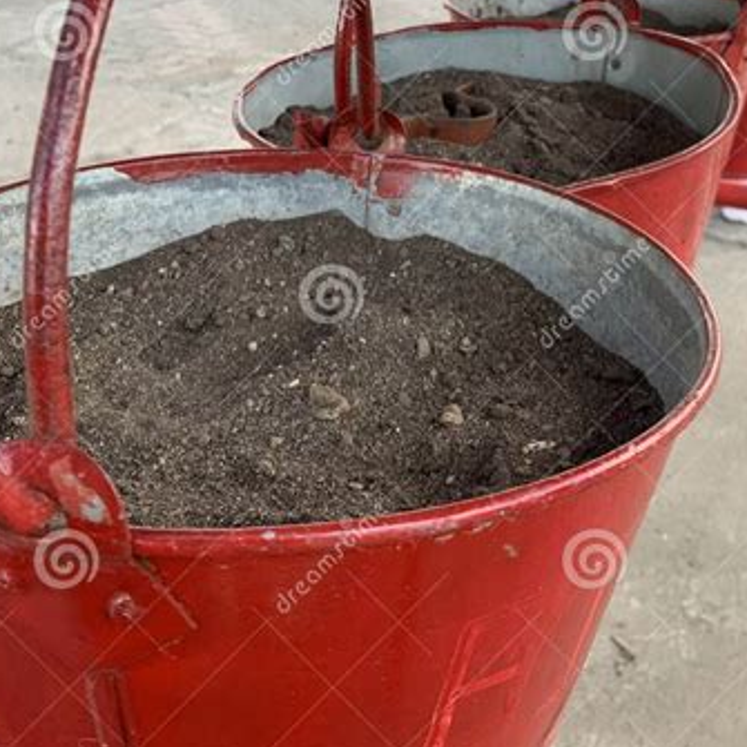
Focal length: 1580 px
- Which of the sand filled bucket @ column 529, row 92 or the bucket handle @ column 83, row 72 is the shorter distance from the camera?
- Pretty sure it's the bucket handle.
